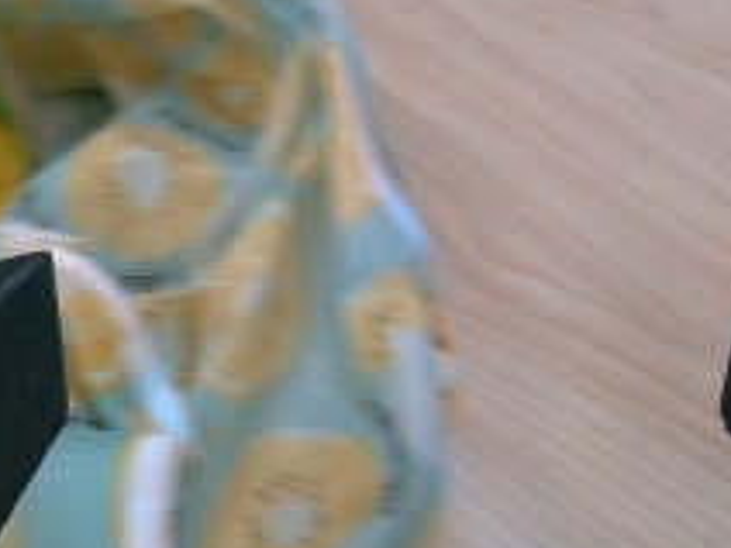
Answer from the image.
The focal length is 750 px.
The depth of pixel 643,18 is 324 mm.
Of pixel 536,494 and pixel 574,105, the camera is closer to pixel 536,494.
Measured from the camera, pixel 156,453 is 175 mm away.
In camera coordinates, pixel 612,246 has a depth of 246 mm.
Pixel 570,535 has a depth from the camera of 189 mm.
